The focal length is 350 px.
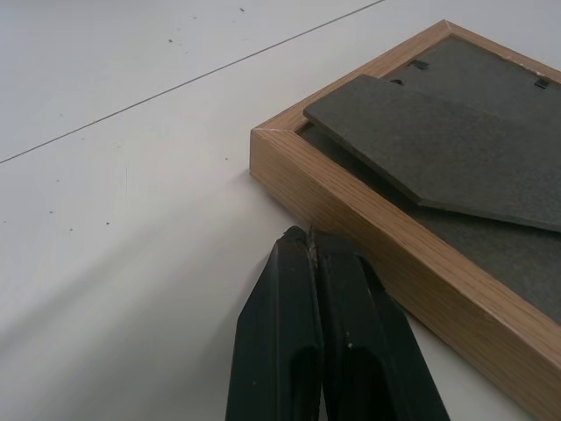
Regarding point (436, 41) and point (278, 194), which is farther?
point (436, 41)

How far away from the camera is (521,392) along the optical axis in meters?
0.081

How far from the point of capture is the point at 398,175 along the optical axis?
3.51 inches

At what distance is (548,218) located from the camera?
0.090 meters

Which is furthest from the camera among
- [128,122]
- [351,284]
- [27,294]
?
[128,122]

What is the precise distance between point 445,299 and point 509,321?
0.014 m

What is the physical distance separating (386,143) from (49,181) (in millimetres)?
109

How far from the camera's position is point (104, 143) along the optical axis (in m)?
0.125

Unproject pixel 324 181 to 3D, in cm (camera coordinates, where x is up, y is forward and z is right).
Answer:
(0.8, 9.2, 1.2)

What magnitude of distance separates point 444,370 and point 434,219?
0.132 ft

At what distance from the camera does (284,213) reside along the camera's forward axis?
0.367 feet

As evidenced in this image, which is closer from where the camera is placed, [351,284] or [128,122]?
[351,284]

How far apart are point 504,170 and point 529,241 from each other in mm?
22

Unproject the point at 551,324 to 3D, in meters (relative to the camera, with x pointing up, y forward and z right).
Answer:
(-0.026, 0.077, 0.062)

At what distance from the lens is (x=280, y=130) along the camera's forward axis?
10.3cm

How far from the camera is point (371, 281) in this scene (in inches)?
2.78

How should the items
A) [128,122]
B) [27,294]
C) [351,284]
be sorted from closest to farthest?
[351,284] < [27,294] < [128,122]

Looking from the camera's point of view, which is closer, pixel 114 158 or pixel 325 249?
pixel 325 249

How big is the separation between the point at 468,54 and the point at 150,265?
16.2 centimetres

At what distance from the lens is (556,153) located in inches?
4.29

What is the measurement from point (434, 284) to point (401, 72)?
0.093m

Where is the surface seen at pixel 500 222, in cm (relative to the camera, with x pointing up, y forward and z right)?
(-0.3, 9.3, 6.0)

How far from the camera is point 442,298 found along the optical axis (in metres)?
0.083
